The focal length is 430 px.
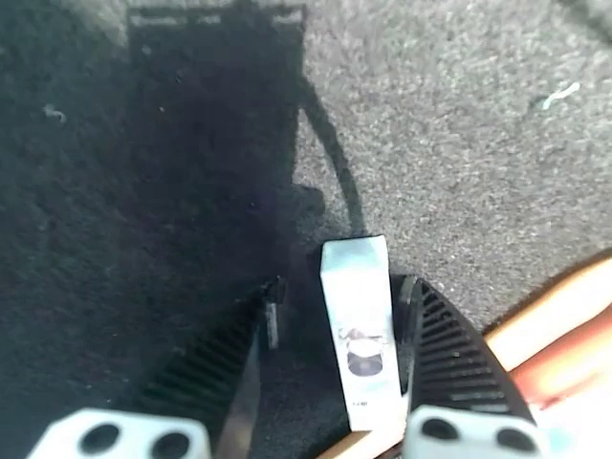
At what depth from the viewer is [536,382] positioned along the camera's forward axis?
13.9 centimetres

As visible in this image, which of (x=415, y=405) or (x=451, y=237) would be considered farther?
(x=451, y=237)

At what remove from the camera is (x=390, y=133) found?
11.3cm

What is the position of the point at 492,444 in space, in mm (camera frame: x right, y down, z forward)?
(31, 35, 70)

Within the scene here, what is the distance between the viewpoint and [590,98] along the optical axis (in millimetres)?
107

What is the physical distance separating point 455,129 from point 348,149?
1.09 inches

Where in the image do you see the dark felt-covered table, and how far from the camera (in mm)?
(459, 115), 110 mm

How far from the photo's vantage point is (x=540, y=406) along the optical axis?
13.9cm

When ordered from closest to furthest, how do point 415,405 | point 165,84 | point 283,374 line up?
point 415,405 < point 165,84 < point 283,374

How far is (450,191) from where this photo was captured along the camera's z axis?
119 mm

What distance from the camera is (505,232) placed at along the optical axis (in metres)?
0.124

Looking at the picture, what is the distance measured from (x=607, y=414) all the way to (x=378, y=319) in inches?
3.36

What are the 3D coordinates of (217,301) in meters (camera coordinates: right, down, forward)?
(-0.027, 0.026, 0.140)

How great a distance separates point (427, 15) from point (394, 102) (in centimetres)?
2.0

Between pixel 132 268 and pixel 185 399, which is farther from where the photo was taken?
pixel 132 268

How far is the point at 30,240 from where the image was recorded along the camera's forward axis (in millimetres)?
132

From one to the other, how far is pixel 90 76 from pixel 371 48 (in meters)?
0.070

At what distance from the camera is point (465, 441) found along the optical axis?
70 millimetres
